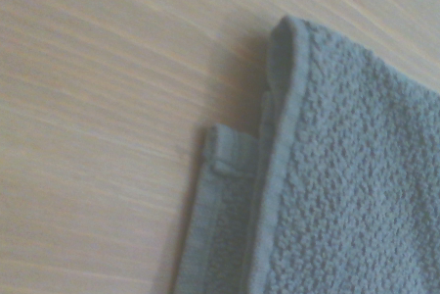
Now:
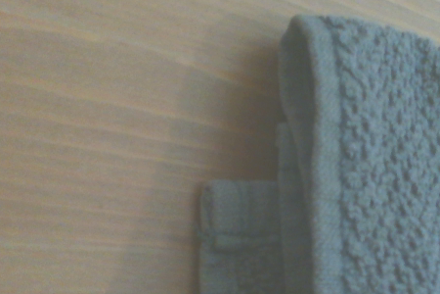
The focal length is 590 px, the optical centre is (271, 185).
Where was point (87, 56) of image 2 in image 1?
[150, 19]
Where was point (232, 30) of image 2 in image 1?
[241, 19]
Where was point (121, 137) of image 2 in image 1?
[168, 80]
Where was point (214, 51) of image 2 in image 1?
[229, 31]
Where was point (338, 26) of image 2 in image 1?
[314, 30]
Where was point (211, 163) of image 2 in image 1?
[223, 109]
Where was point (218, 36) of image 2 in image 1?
[232, 22]
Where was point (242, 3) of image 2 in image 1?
[249, 1]
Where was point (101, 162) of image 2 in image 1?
[155, 94]
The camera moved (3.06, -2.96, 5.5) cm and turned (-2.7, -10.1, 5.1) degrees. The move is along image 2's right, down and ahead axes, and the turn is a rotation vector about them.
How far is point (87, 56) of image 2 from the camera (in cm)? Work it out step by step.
Same point in image 1: (150, 19)
Lens distortion: small
With the camera's turn undone = (150, 19) rotated by (2.7, 10.1, -5.1) degrees = (239, -1)
Shift in x = 239 - 87 = 152 px
Pixels from centre = 239 - 271 = -32 px
Depth = (focal length * move right - pixels from centre * move ahead) / shift = (590 * 3.06 - (-32) * 5.5) / 152 = (1805.4 - (-176)) / 152 = 1981.4 / 152 = 13.0 cm
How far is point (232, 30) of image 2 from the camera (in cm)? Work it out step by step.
Same point in image 1: (241, 19)
Lens distortion: small
With the camera's turn undone = (241, 19) rotated by (2.7, 10.1, -5.1) degrees = (329, -14)
Shift in x = 329 - 232 = 97 px
Pixels from centre = 329 - 271 = 58 px
Depth = (focal length * move right - pixels from centre * move ahead) / shift = (590 * 3.06 - 58 * 5.5) / 97 = (1805.4 - 319) / 97 = 1486.4 / 97 = 15.3 cm
